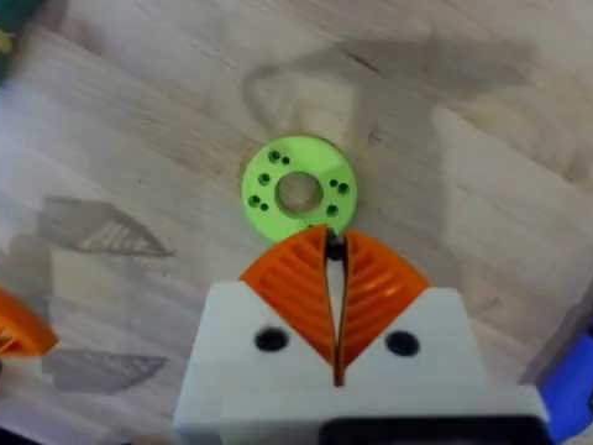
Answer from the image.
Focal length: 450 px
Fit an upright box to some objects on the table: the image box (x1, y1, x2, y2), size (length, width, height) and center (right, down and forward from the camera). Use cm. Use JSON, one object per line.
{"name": "lime green ring", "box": [241, 136, 357, 242], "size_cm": [8.5, 7.5, 2.0], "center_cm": [0.1, -2.9, 35.0]}

